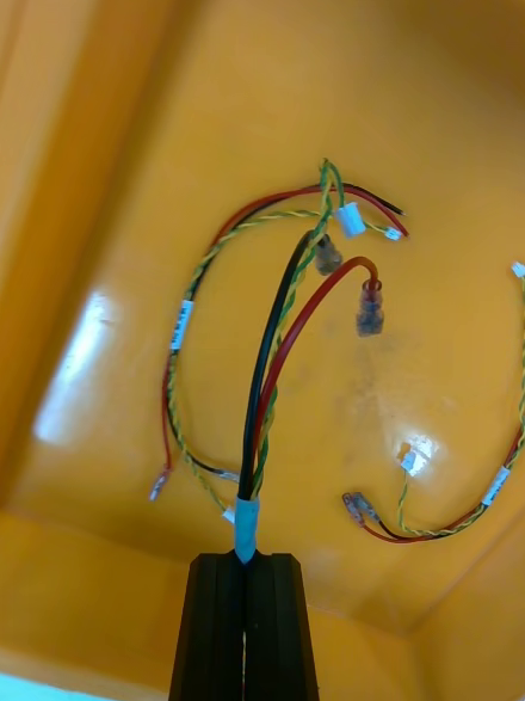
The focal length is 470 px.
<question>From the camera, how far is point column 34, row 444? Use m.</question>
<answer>Roughly 0.227 meters.</answer>
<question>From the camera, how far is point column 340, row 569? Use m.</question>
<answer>Roughly 0.276 meters.</answer>
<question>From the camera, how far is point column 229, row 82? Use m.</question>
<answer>Roughly 0.169 meters.</answer>
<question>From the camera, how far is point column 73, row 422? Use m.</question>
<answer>Roughly 0.223 meters.</answer>
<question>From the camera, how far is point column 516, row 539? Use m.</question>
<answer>Roughly 0.268 meters.</answer>
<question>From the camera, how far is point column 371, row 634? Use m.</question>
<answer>Roughly 0.297 meters.</answer>
